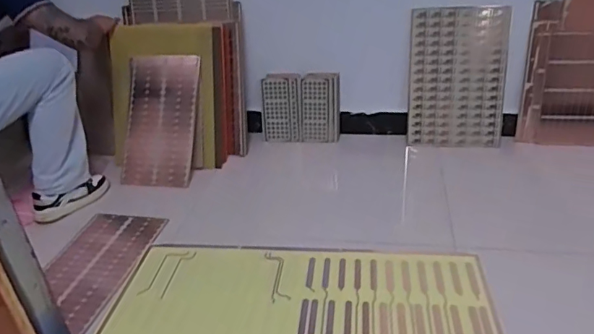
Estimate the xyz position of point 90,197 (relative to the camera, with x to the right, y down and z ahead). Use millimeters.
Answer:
(-707, 105, 1676)

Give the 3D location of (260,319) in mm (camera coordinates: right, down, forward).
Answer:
(-41, 169, 544)

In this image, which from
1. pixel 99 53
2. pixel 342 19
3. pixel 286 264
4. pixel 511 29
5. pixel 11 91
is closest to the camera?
pixel 286 264

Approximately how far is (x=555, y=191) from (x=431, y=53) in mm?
717

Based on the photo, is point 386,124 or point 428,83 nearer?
point 428,83

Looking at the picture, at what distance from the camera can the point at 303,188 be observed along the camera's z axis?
81.28 inches

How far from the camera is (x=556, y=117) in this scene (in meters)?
1.751

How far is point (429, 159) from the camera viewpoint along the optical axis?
6.228 feet

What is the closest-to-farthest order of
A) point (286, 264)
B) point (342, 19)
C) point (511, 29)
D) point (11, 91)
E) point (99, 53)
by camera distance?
1. point (286, 264)
2. point (11, 91)
3. point (511, 29)
4. point (99, 53)
5. point (342, 19)

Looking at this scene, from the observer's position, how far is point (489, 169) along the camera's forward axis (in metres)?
1.873

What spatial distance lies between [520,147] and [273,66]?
1.063 metres

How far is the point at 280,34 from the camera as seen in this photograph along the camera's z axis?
2.144 meters

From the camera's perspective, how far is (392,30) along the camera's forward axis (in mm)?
2216

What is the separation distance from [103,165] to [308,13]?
106.5cm

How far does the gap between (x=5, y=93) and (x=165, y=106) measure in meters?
0.538

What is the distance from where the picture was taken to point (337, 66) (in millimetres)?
2258

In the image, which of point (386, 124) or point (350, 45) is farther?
point (350, 45)

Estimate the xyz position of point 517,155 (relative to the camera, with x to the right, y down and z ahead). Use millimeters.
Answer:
(828, -45, 1840)

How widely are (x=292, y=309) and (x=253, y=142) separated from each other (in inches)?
57.47

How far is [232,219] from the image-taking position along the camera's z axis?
6.376ft

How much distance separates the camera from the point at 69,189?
63.51 inches

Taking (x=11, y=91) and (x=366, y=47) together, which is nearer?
(x=11, y=91)

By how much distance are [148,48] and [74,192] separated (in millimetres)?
616
